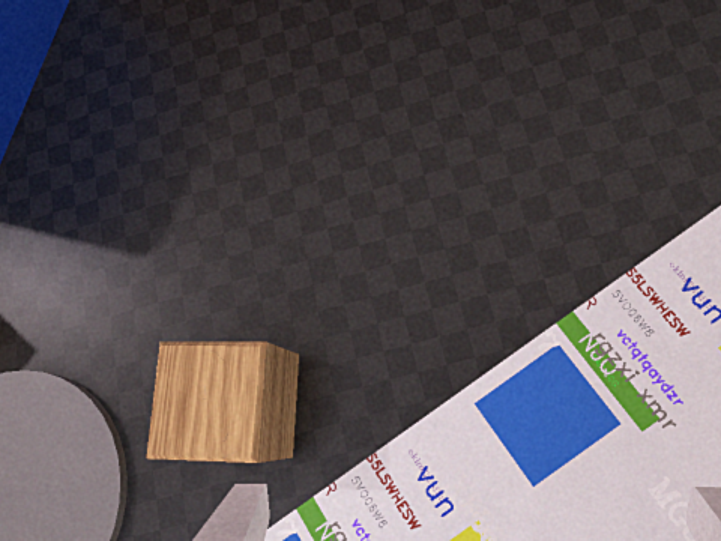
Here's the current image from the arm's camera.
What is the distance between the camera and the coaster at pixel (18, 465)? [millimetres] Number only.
214
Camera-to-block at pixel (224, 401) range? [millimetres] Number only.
173
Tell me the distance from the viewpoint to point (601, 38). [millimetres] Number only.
212
